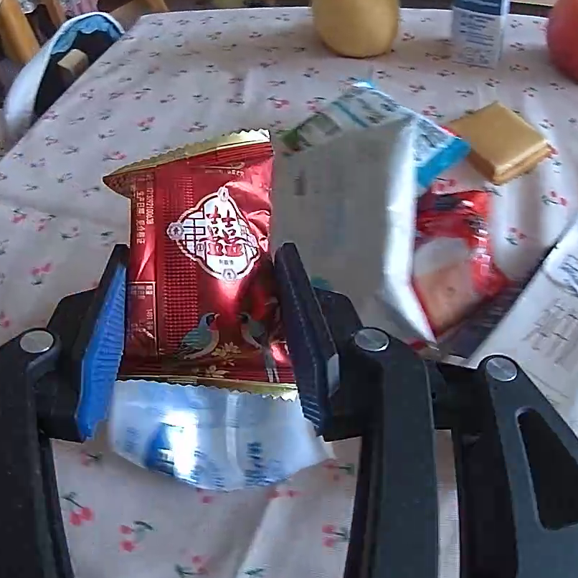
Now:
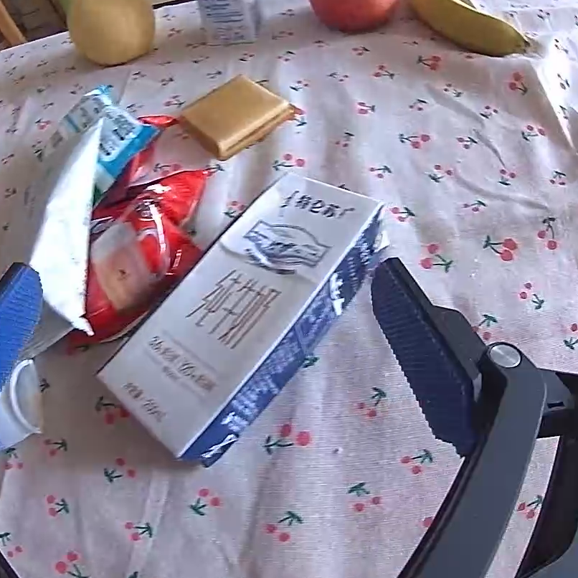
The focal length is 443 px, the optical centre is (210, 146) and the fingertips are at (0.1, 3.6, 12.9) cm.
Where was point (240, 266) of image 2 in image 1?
[561, 295]
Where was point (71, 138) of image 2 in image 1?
[353, 131]
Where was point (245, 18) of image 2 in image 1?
[494, 44]
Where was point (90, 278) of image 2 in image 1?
[414, 290]
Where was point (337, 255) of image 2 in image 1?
out of view
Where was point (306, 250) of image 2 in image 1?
out of view
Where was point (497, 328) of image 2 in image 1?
out of view
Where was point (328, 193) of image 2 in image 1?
out of view
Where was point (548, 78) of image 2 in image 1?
out of view
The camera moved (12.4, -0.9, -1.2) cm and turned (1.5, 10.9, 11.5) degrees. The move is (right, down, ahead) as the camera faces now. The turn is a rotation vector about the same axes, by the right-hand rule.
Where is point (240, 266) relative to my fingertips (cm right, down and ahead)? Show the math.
In image 1: (561, 295)
Lens distortion: too large to triangulate
Depth by eye ~ 17.8 cm
Right of the camera = (x - centre x) * depth / focal length = (240 - 210) * 17.8 / 443 = 1.2 cm
Down from the camera = (y - centre y) * depth / focal length = (266 - 146) * 17.8 / 443 = 4.8 cm
Offset = (right, down, depth) - fingertips = (1.2, 4.8, 17.8) - (0.1, 3.6, 12.9) = (1.1, 1.2, 4.9) cm
If I closed now, would that point be between the fingertips? no
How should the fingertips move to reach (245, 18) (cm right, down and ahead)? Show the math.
In image 1: (494, 44)
Lens distortion: too large to triangulate
Depth by eye ~ 35.5 cm
Right of the camera ~ 2.9 cm
Down from the camera ~ -10.6 cm
Offset = (right, down, depth) - fingertips = (2.9, -10.6, 35.5) - (0.1, 3.6, 12.9) = (2.8, -14.2, 22.6) cm
If I closed now, would that point be between the fingertips? no
